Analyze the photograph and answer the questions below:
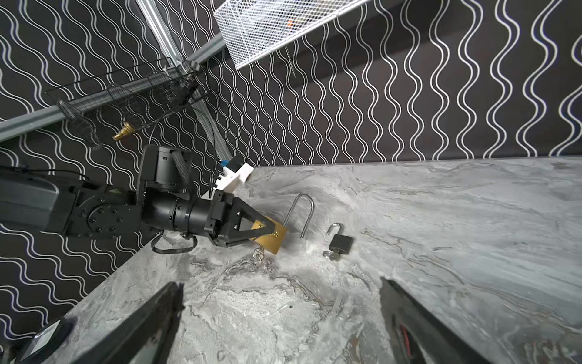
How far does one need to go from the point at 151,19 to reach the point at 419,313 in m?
0.93

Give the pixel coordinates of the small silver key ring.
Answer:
(260,253)

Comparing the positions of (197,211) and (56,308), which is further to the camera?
(56,308)

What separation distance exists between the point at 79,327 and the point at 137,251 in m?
0.19

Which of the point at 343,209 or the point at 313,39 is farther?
the point at 313,39

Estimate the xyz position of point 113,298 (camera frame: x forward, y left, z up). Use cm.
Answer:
(46.7, 38.3, -26.3)

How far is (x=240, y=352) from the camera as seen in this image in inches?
10.74

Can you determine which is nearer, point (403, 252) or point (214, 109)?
point (403, 252)

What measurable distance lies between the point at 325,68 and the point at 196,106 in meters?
0.53

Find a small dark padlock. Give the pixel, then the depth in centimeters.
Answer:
[340,245], 33.7 centimeters

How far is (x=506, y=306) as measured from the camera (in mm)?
211

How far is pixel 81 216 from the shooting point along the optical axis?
248 millimetres

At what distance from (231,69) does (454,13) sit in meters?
0.56

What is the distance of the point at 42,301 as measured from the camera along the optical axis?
0.51 meters

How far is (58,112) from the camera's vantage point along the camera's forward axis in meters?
0.51

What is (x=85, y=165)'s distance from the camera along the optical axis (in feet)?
1.85

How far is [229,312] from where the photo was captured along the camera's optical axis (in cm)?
32.8

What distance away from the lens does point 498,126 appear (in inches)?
14.86

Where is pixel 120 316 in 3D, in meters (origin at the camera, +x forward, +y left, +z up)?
(0.413, 0.325, -0.267)
